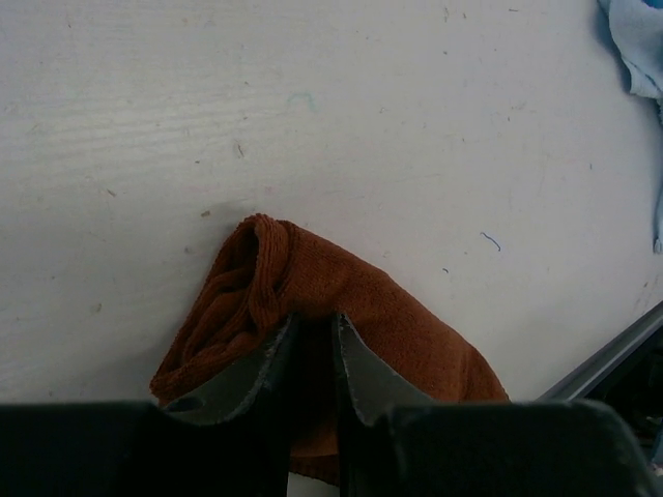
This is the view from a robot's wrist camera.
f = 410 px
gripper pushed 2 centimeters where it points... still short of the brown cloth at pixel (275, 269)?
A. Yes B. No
B.
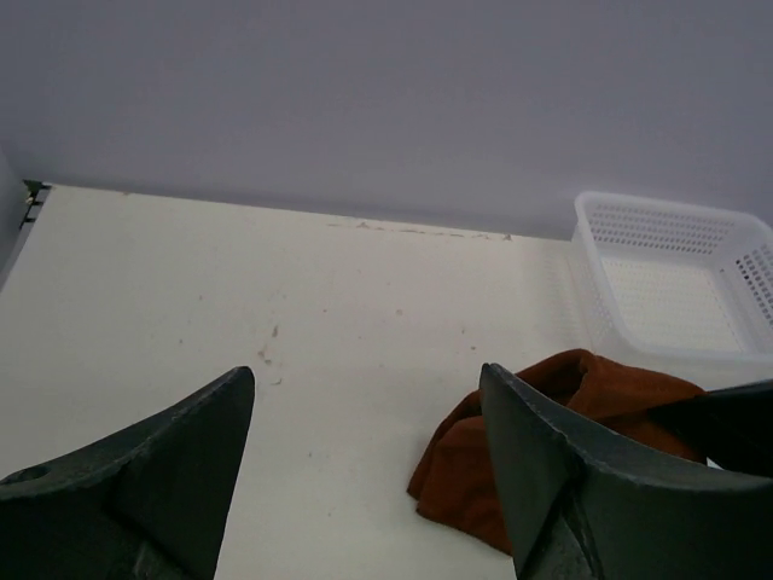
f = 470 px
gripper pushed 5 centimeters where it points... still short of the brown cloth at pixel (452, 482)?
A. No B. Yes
B.
